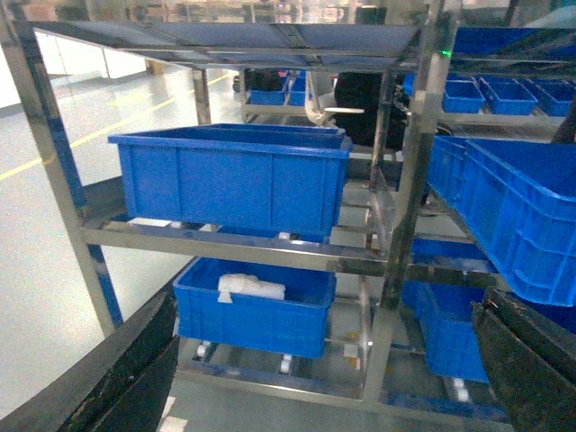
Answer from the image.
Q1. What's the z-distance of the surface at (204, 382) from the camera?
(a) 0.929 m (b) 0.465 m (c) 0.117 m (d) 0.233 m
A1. (a)

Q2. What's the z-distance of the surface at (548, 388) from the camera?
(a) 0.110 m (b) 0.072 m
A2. (b)

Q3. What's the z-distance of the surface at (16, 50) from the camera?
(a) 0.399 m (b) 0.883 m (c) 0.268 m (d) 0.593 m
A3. (d)

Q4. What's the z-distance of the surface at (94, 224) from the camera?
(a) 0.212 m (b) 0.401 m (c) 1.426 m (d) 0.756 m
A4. (d)

